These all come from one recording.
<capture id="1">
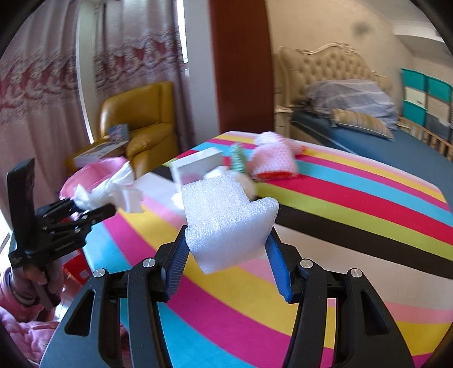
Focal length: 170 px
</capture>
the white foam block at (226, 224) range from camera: 10.1 cm.
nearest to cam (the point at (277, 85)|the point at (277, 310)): The point at (277, 310).
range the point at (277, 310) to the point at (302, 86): 208.6 cm.
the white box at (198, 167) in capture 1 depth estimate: 29.1 cm.
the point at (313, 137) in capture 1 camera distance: 143.1 cm.
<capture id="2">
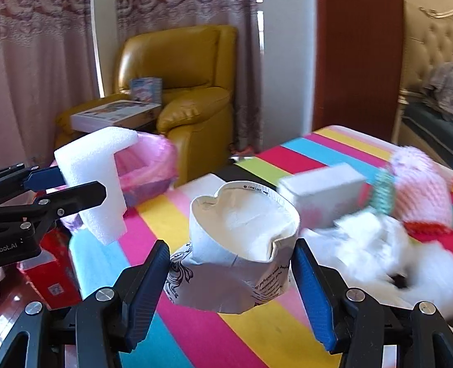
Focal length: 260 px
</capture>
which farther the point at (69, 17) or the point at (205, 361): The point at (69, 17).
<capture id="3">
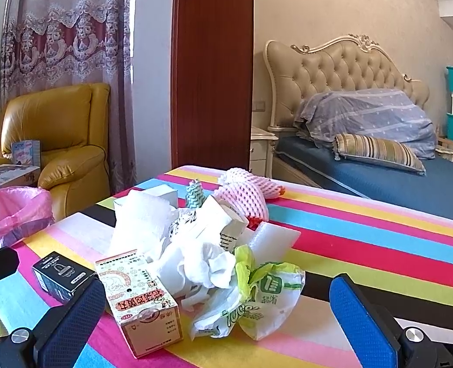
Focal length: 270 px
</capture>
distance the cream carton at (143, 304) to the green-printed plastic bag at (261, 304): 9.8 cm.
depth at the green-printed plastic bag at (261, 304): 20.7 cm.
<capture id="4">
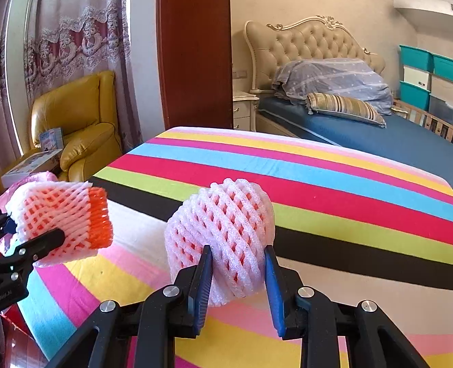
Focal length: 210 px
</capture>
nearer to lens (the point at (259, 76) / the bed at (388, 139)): The bed at (388, 139).
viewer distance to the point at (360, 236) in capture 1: 19.1 cm.
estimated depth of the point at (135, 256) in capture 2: 26.0 cm.
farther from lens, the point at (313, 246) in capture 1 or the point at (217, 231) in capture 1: The point at (313, 246) in capture 1.
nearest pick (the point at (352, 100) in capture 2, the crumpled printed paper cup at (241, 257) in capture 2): The crumpled printed paper cup at (241, 257) in capture 2.
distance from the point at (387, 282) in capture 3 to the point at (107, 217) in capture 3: 46.0 cm.
